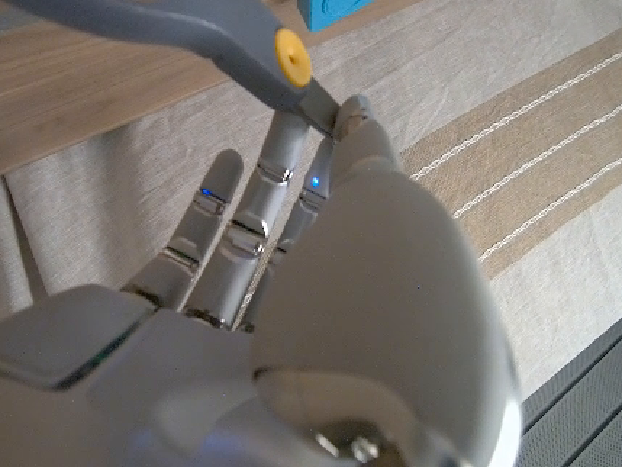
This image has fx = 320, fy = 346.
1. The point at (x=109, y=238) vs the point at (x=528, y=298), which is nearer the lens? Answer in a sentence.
Of the point at (x=109, y=238) and the point at (x=528, y=298), nearest the camera position is the point at (x=109, y=238).
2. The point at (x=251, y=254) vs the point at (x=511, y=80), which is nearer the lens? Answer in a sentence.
Of the point at (x=251, y=254) and the point at (x=511, y=80), nearest the camera position is the point at (x=251, y=254).
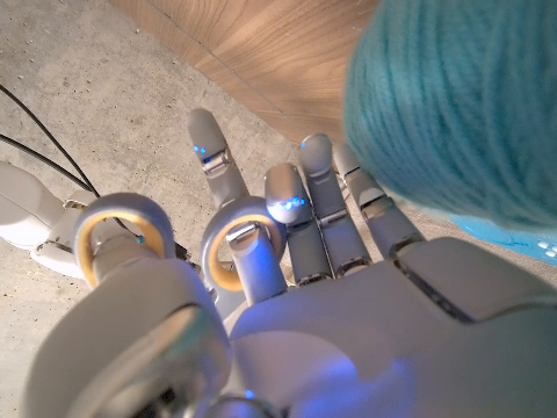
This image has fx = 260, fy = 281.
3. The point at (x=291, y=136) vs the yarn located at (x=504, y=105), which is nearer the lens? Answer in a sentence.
Of the point at (x=291, y=136) and the yarn located at (x=504, y=105), nearest the camera position is the yarn located at (x=504, y=105).
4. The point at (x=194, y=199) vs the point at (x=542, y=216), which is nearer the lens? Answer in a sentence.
Of the point at (x=194, y=199) and the point at (x=542, y=216), nearest the camera position is the point at (x=542, y=216).
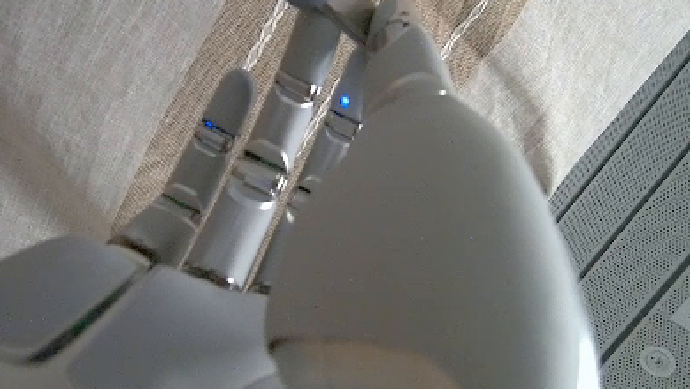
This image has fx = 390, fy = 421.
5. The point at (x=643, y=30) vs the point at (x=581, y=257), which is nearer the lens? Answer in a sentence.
Of the point at (x=643, y=30) and the point at (x=581, y=257), nearest the camera position is the point at (x=643, y=30).
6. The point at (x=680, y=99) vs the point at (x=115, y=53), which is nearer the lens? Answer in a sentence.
Of the point at (x=680, y=99) and the point at (x=115, y=53), nearest the camera position is the point at (x=115, y=53).
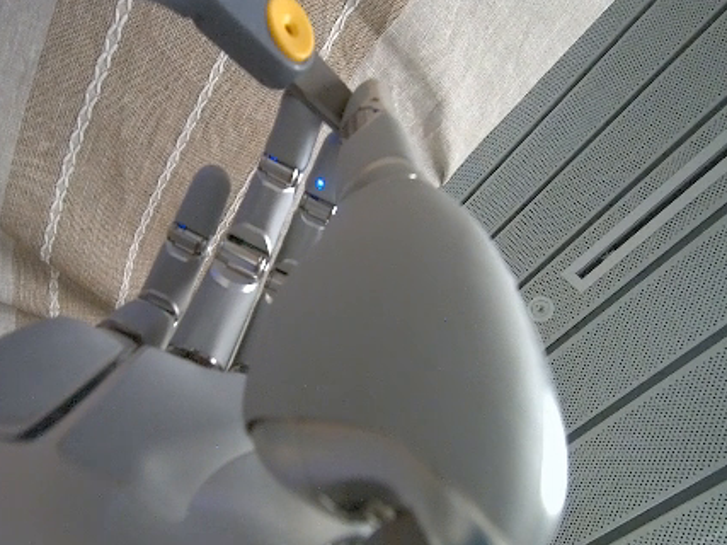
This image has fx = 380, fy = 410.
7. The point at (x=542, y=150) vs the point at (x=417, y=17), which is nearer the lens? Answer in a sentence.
Of the point at (x=542, y=150) and the point at (x=417, y=17), nearest the camera position is the point at (x=417, y=17).
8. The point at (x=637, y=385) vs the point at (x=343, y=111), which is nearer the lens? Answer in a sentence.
Of the point at (x=637, y=385) and the point at (x=343, y=111), nearest the camera position is the point at (x=343, y=111).
